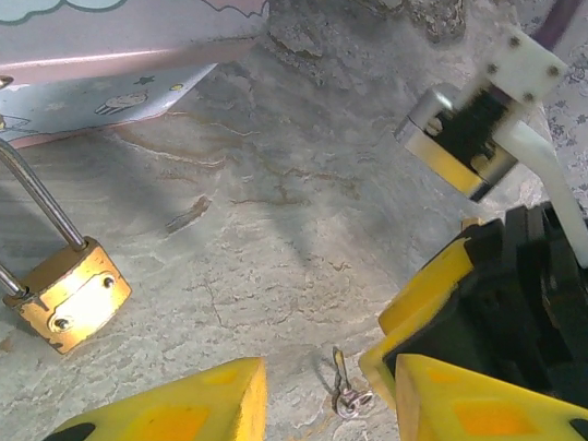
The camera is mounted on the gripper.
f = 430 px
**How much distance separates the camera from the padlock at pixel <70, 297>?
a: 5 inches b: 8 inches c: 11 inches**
a: 5 inches

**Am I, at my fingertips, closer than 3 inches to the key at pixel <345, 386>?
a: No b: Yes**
a: No

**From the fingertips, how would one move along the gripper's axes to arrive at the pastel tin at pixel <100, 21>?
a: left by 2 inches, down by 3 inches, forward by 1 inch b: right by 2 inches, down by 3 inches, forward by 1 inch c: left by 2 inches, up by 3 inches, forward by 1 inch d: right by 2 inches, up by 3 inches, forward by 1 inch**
c: left by 2 inches, up by 3 inches, forward by 1 inch

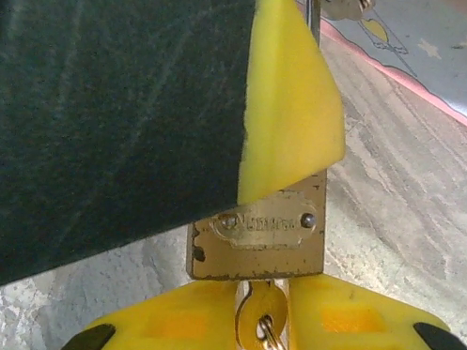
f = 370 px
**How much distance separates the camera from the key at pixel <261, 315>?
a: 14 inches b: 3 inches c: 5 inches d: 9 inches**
b: 3 inches

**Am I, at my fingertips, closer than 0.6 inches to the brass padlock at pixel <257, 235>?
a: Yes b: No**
b: No

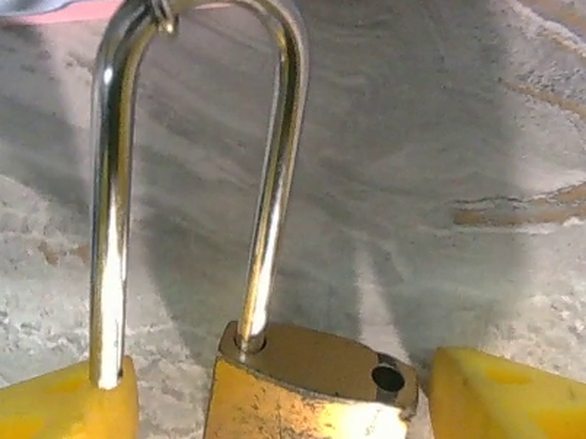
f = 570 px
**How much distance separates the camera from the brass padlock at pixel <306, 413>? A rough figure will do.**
3 inches

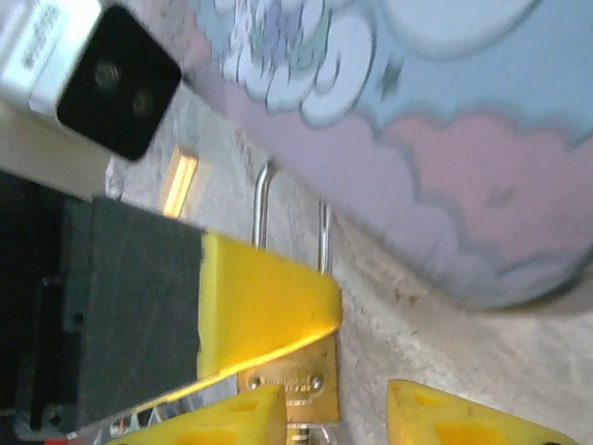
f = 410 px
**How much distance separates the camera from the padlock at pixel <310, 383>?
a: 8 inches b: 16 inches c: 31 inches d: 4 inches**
d: 4 inches

